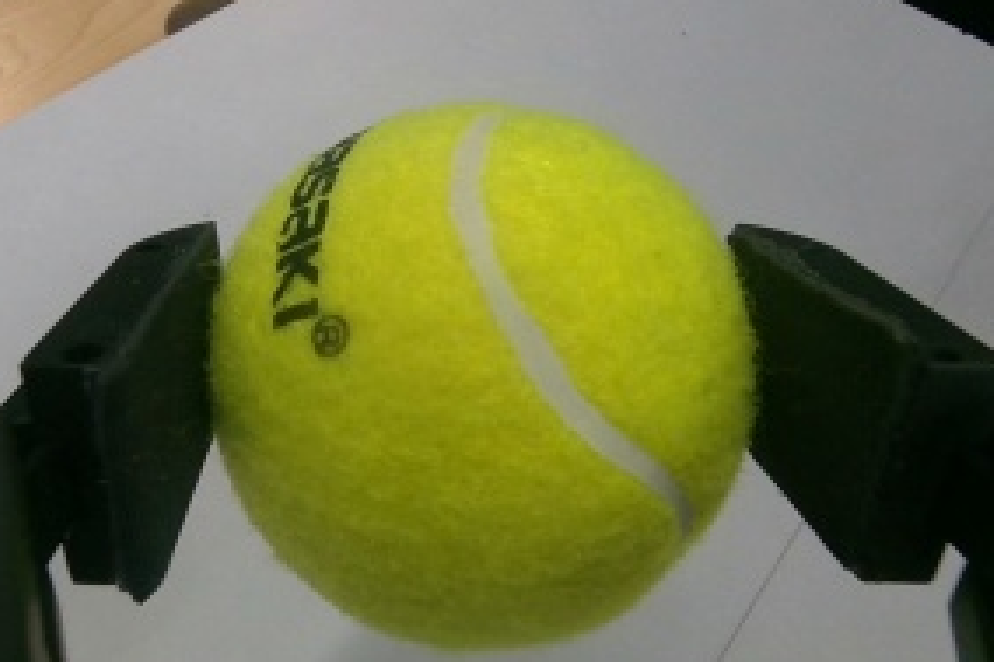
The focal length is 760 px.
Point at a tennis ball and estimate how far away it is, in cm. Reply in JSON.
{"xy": [481, 334], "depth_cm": 6.4}
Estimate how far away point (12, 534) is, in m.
0.06
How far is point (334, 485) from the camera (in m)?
0.07
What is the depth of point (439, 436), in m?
0.07
